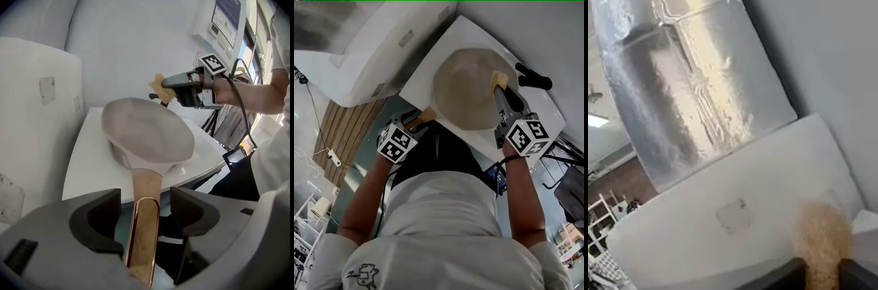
Question: distance camera the point at <712, 57>
[millimetres]
Answer: 471

Question: What distance separates the point at <795, 105> from the camera in millimetres?
Answer: 497

Question: I'd like the distance from the camera to the sponge at <826, 245>. [millimetres]
Answer: 92

Question: Need the farther of the point at <840, 242> and the silver duct at <682, 43> from the camera.
Answer: silver duct at <682, 43>

Question: What distance is the point at <833, 192> from the camera at in millimetres?
Answer: 384

